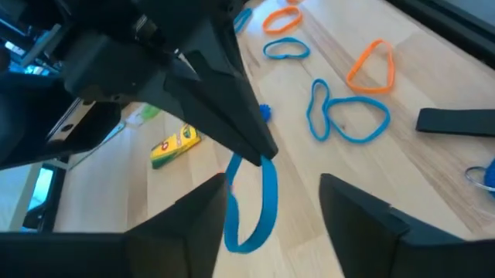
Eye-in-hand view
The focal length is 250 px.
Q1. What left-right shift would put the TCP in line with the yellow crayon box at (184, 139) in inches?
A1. left by 4.3

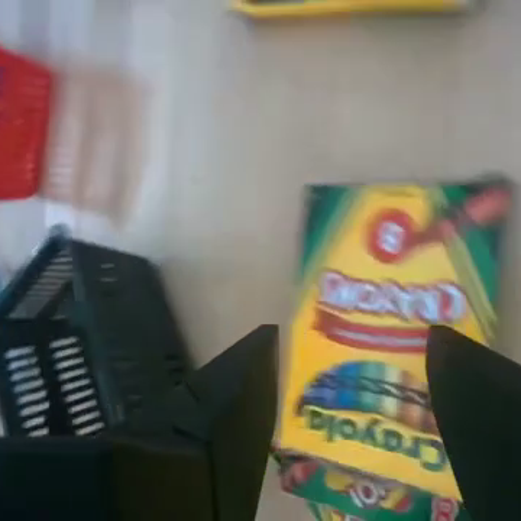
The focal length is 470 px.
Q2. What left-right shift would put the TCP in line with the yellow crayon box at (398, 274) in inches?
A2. right by 0.8

